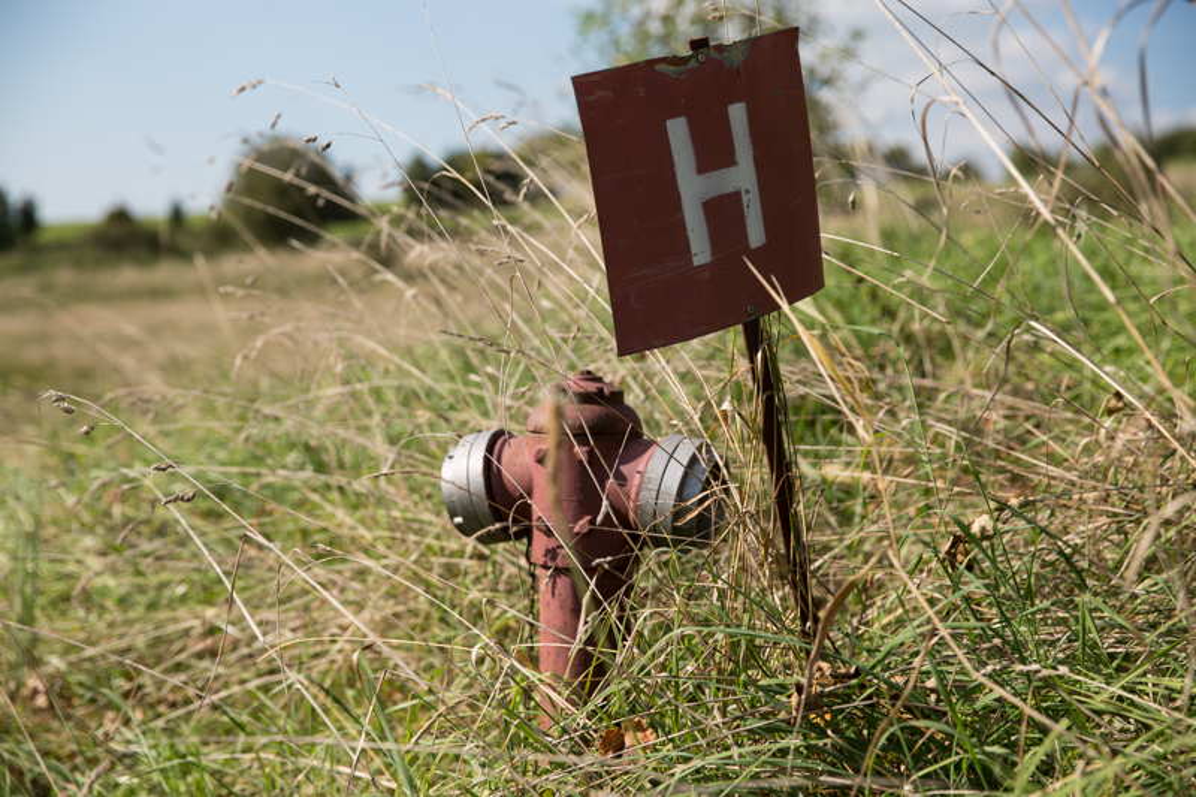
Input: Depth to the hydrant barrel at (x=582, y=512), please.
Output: Approximately 94.9 centimeters.
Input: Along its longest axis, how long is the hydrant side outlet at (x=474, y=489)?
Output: Looks like 12.2 centimeters.
